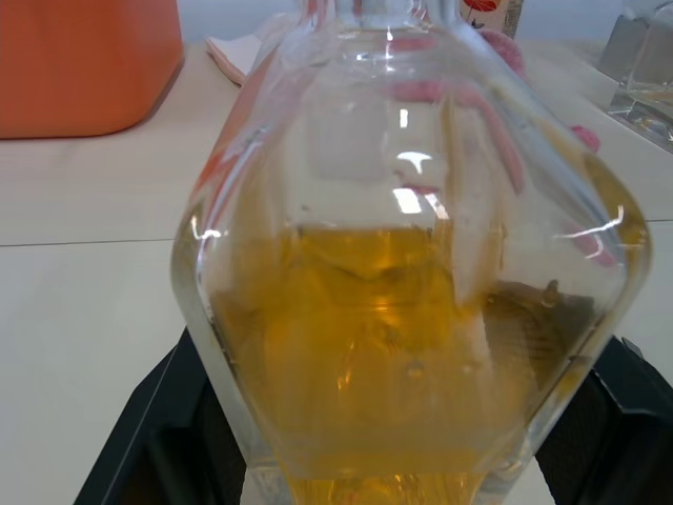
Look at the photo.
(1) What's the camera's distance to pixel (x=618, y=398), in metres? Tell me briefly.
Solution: Close to 0.058 m.
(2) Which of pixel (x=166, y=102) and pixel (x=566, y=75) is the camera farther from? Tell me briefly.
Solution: Pixel (x=566, y=75) is deeper.
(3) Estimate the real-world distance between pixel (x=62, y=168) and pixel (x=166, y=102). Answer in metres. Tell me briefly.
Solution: Roughly 0.122 m.
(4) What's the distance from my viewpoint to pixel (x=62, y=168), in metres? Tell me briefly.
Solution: Looks like 0.275 m.
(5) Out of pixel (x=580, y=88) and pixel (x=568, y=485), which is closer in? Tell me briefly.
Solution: I'd say pixel (x=568, y=485).
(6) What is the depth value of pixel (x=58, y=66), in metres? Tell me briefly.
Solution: 0.267 m from the camera.
